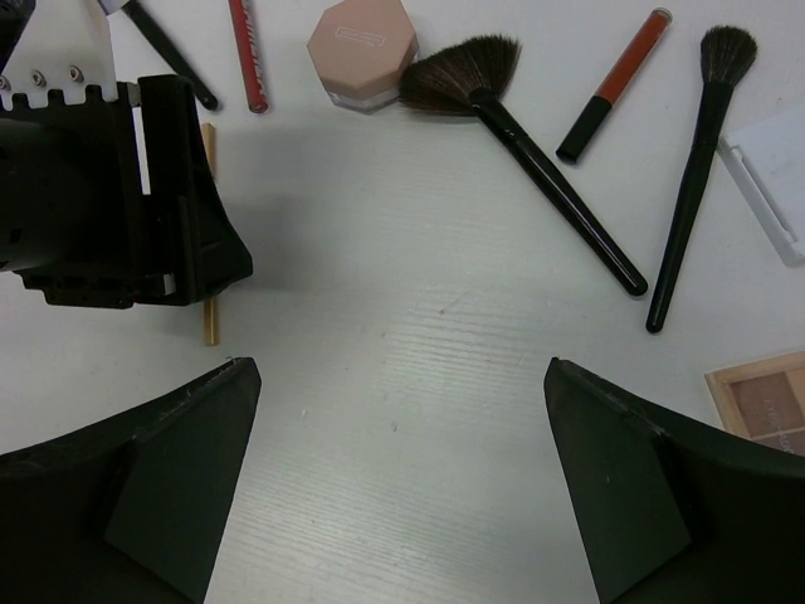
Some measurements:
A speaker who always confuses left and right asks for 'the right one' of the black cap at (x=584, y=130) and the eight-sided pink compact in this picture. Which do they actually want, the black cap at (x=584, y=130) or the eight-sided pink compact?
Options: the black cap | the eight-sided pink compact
the eight-sided pink compact
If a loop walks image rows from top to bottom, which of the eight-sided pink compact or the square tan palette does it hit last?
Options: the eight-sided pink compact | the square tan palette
the square tan palette
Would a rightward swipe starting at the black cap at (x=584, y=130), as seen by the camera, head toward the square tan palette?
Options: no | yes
yes
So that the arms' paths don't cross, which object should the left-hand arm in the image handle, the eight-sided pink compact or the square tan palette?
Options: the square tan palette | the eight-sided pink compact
the eight-sided pink compact
